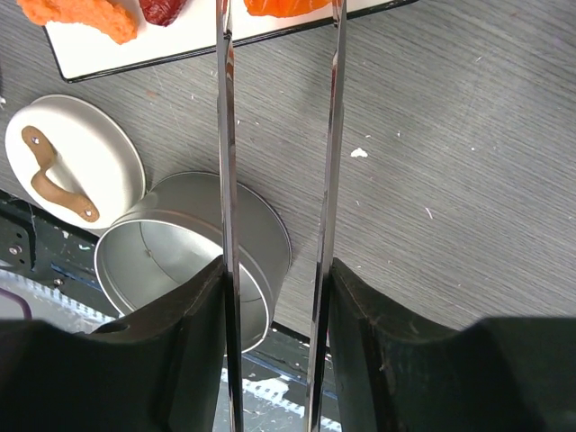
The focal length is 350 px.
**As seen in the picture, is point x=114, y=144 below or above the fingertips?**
Above

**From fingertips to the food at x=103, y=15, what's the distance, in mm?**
161 millimeters

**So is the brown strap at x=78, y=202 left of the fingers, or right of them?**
Left

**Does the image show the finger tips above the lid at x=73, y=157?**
No

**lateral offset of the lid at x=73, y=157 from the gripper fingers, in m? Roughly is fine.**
0.15 meters to the left

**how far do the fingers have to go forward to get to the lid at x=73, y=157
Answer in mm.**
118 millimeters

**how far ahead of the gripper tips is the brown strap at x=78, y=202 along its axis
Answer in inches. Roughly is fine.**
4 inches

